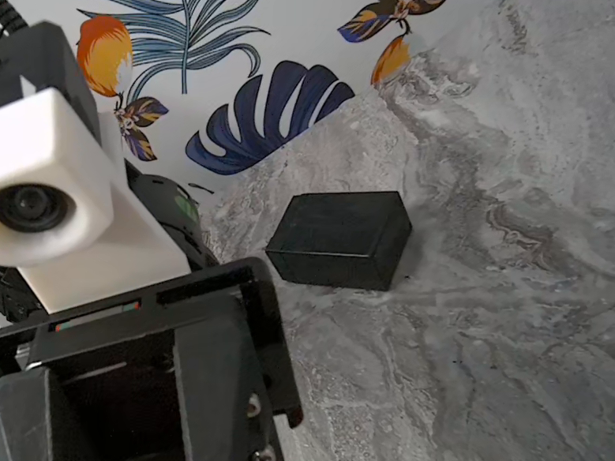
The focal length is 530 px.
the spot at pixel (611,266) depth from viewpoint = 46.2 centimeters
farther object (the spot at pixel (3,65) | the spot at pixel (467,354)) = the spot at pixel (467,354)
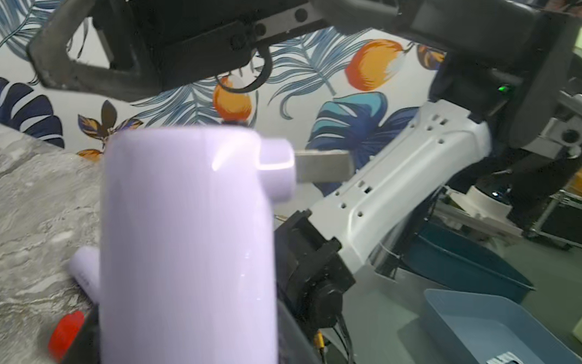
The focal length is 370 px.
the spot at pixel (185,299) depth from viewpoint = 6.6 centimeters
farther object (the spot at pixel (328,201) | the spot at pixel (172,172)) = the spot at pixel (328,201)
